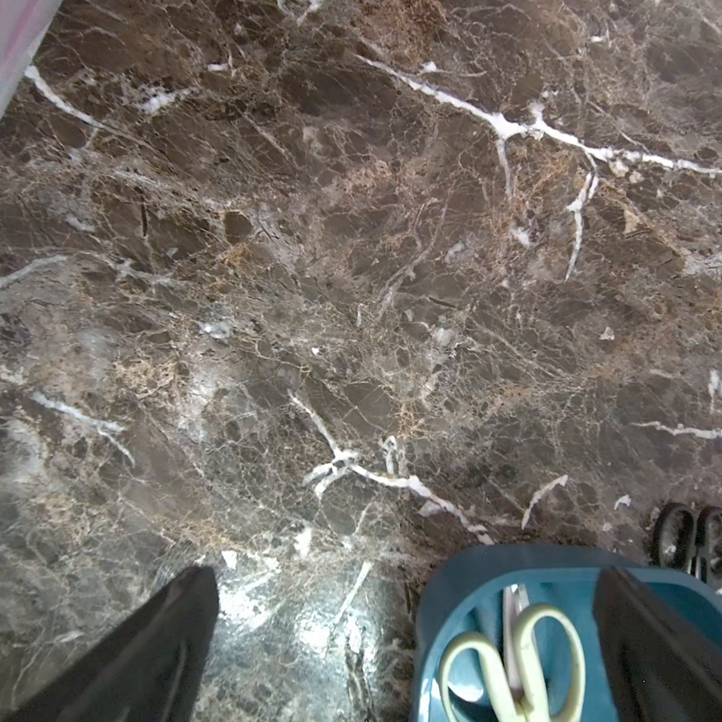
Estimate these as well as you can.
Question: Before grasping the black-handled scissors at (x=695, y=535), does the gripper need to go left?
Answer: No

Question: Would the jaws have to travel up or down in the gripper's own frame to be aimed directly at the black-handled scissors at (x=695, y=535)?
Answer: down

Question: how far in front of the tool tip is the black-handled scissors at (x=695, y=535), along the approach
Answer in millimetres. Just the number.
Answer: 125

